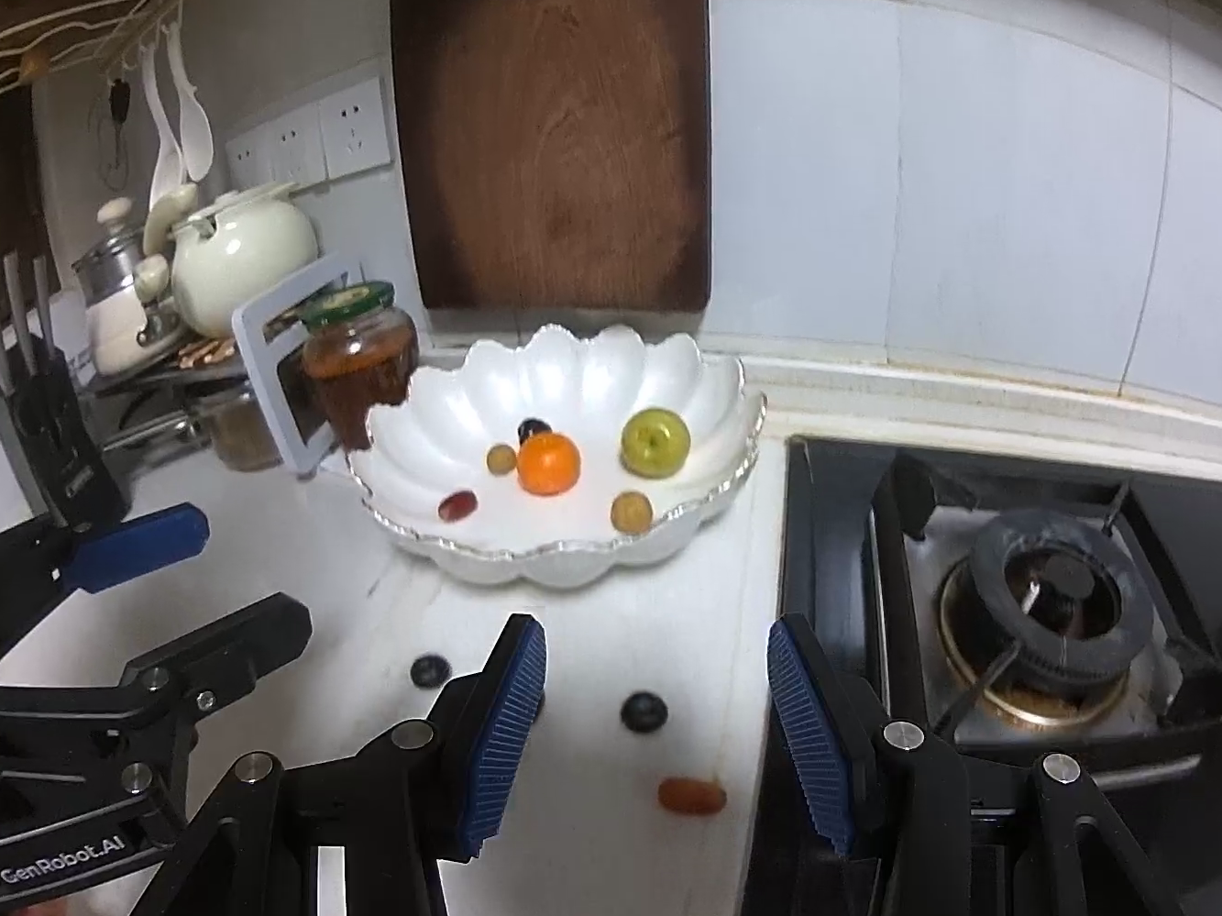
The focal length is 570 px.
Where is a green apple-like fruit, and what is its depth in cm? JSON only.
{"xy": [655, 436], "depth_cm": 38.2}
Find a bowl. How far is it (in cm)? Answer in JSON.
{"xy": [584, 387], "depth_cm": 48.7}
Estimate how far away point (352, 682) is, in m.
0.275
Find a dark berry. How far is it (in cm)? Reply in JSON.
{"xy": [645, 714], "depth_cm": 25.0}
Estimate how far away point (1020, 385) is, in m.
0.430
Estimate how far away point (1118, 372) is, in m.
0.395
